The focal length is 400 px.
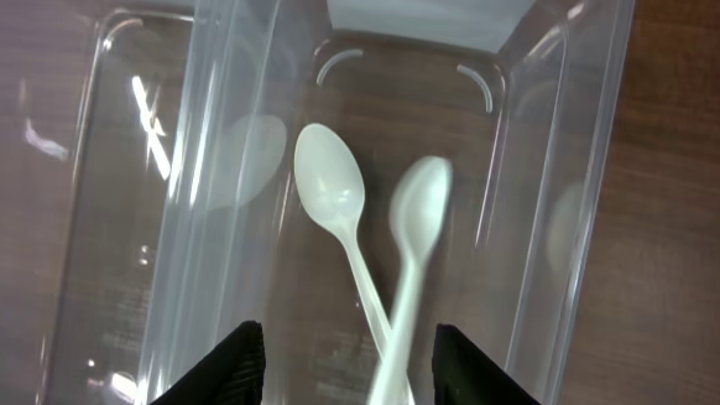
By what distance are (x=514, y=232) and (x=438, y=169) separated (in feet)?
0.18

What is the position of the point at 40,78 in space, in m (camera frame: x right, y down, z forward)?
(-0.205, -0.079, 0.246)

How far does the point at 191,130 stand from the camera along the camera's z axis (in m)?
0.24

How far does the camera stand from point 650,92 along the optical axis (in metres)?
0.22

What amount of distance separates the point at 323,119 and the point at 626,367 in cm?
22.0

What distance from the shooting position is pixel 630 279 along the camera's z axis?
0.23 m

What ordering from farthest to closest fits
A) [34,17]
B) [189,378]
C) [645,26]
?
1. [34,17]
2. [645,26]
3. [189,378]

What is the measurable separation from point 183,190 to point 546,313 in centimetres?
22.4

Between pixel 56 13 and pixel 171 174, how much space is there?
0.424 ft

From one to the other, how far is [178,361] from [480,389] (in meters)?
0.23

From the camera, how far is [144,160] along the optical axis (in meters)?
0.24

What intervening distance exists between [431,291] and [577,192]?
0.323ft

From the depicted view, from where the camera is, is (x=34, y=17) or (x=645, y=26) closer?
(x=645, y=26)

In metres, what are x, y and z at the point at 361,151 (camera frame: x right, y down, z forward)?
(0.001, -0.030, 0.234)

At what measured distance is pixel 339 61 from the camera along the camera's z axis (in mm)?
233

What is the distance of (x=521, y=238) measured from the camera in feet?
0.75

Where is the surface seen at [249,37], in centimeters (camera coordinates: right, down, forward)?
(-6.6, -9.8, 23.3)

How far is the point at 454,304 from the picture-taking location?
0.763 ft

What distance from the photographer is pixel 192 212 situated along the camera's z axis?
241mm

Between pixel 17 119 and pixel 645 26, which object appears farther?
pixel 17 119

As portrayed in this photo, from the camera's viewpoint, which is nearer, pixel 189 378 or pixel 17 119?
pixel 189 378

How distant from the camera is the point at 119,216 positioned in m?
0.24

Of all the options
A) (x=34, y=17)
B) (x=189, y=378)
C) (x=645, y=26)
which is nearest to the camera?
(x=189, y=378)
